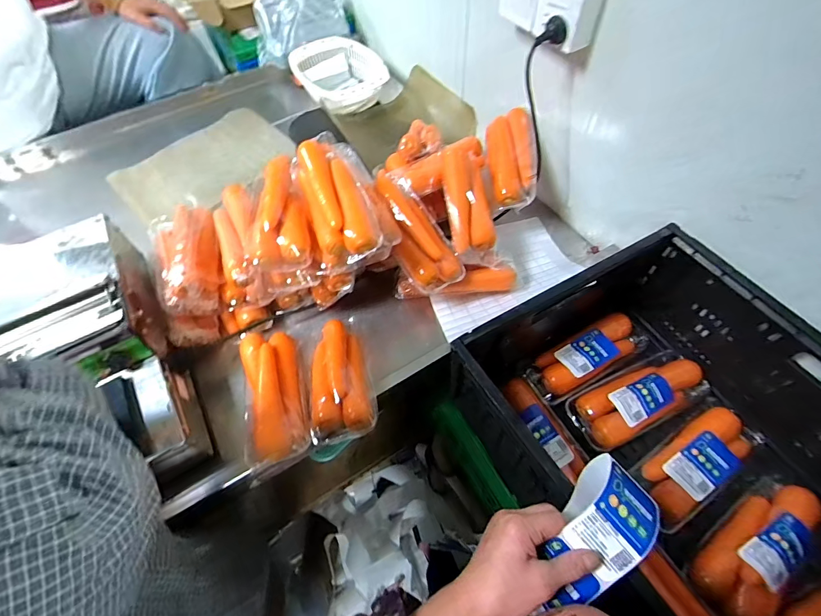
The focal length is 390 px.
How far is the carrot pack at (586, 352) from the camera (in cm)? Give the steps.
Endpoints: (533, 387), (635, 327)
Actual size ≈ 21.8 cm
Apparent size = √((635 - 533)² + (387 - 327)²) = 118 px
Distance = focal length × actual size / apparent size = 390 × 21.8 / 118 = 72.1 cm
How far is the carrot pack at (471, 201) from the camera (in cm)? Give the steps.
Endpoints: (458, 141), (478, 263)
Actual size ≈ 22.9 cm
Apparent size = √((478 - 458)² + (263 - 141)²) = 124 px
Distance = focal length × actual size / apparent size = 390 × 22.9 / 124 = 72.0 cm
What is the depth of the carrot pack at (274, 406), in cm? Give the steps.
Endpoints: (259, 332), (277, 462)
Actual size ≈ 20.4 cm
Apparent size = √((277 - 259)² + (462 - 332)²) = 131 px
Distance = focal length × actual size / apparent size = 390 × 20.4 / 131 = 60.7 cm
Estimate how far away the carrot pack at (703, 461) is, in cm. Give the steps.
Endpoints: (654, 499), (743, 424)
Actual size ≈ 18.2 cm
Apparent size = √((743 - 654)² + (499 - 424)²) = 116 px
Distance = focal length × actual size / apparent size = 390 × 18.2 / 116 = 61.2 cm
